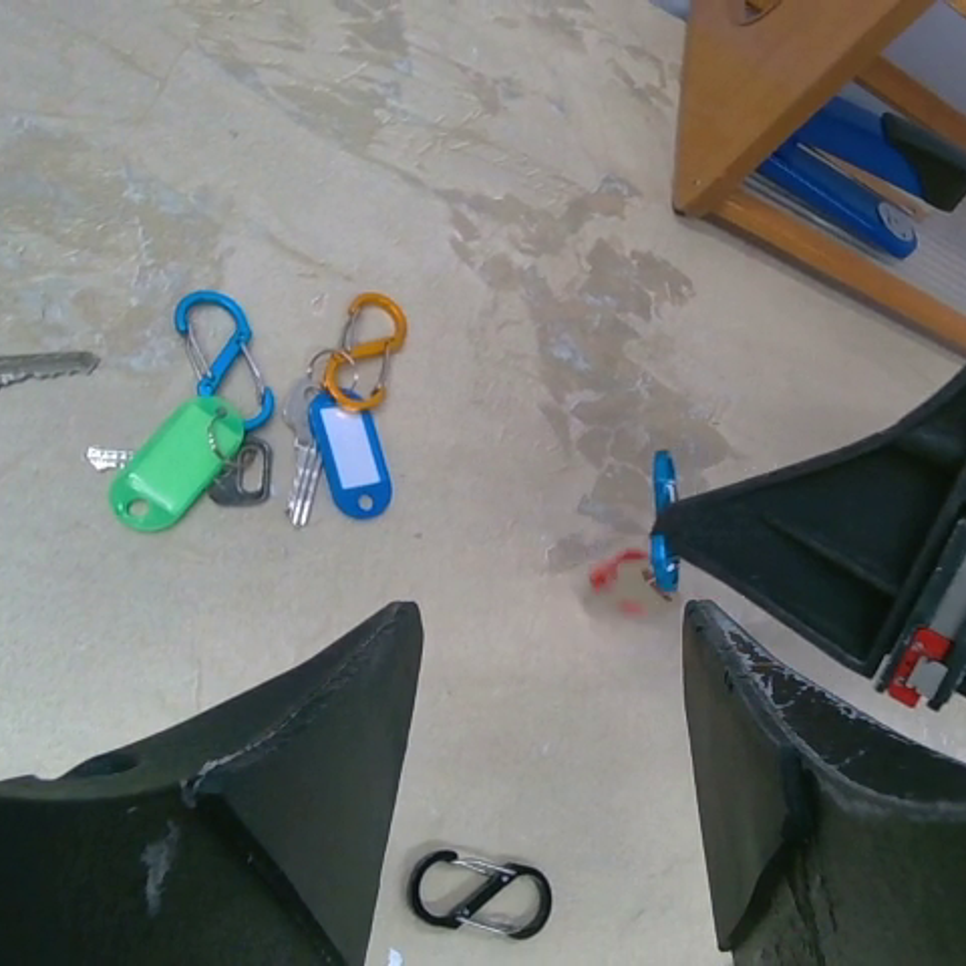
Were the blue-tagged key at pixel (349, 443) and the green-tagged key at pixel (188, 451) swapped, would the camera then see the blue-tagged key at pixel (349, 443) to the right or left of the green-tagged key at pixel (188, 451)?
left

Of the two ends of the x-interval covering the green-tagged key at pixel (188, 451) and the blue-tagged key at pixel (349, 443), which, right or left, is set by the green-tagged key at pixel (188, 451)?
left

